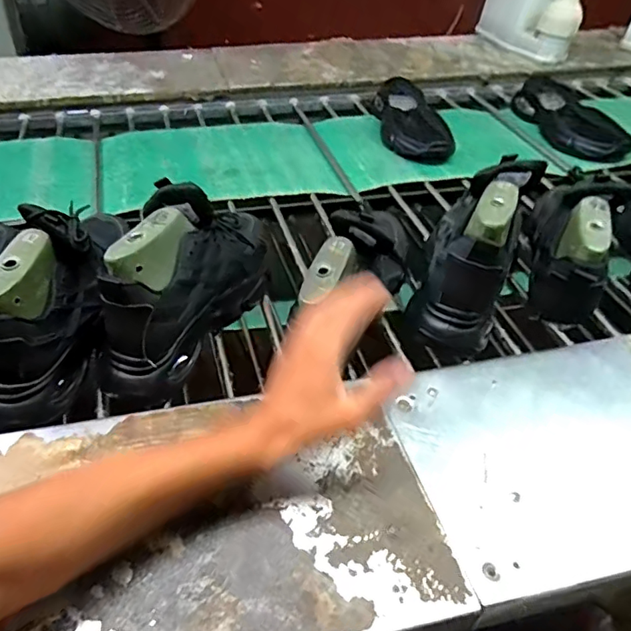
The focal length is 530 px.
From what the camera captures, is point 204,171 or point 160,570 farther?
point 204,171

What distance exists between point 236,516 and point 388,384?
0.554 feet

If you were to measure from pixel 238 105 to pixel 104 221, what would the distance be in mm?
579

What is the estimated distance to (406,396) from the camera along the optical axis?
56.4cm

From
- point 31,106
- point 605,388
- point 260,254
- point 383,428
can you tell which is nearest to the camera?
point 383,428

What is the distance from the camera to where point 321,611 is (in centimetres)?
38.8

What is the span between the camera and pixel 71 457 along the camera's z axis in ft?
1.488

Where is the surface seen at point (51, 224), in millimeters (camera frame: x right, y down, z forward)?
(-260, -89, 500)

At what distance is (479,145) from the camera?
111.6cm

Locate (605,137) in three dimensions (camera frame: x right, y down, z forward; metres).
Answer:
(0.545, -0.336, 1.119)

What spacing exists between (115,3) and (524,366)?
49.56 inches

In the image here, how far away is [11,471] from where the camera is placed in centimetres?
43.7

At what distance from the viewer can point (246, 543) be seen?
1.373 feet

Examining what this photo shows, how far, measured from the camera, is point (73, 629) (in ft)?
1.162

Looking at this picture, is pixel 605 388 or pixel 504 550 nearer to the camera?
pixel 504 550

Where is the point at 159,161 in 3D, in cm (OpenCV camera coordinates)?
(-28.8, -27.8, 95.9)

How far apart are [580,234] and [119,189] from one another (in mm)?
685

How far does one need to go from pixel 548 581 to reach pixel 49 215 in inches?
21.52

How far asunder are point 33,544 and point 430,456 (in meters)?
0.350

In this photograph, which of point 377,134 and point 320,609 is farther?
point 377,134

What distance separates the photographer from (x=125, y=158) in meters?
0.958

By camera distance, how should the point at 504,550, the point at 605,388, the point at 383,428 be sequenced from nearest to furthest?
the point at 504,550 < the point at 383,428 < the point at 605,388

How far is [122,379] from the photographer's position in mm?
530
